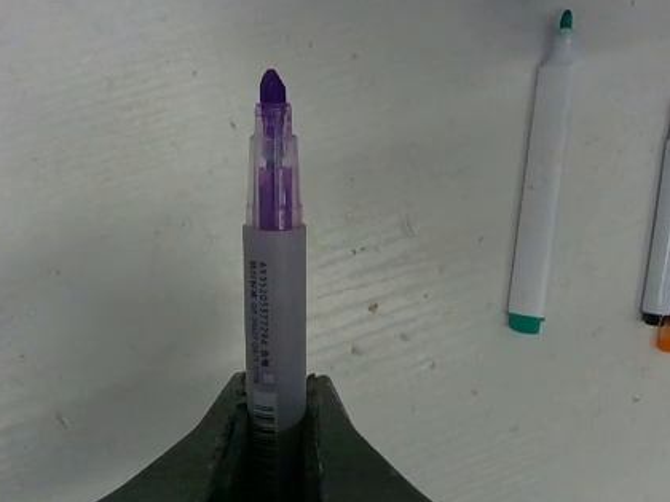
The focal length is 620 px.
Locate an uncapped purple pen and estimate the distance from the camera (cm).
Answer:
(275, 244), 10.2 cm

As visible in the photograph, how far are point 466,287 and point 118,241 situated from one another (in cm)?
11.7

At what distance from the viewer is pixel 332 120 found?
0.648 ft

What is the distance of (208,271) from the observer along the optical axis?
18.9 cm

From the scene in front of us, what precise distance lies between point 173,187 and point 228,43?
0.149ft

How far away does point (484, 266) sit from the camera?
220 millimetres

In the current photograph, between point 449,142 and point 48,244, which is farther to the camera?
point 449,142

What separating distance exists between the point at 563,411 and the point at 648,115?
11.7cm

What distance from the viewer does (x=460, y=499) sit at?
22.6 cm

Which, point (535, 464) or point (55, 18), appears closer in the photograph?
point (55, 18)

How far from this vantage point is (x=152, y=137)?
0.593 ft

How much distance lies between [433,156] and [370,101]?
0.093 feet

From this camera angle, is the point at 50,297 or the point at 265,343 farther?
the point at 50,297

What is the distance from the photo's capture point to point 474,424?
0.23 meters

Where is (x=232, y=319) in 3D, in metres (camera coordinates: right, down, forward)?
(-0.032, 0.021, 0.192)

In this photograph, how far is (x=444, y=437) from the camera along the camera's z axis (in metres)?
0.22

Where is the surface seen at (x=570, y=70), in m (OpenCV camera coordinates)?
(0.080, -0.061, 0.215)

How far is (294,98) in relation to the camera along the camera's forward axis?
0.19 meters
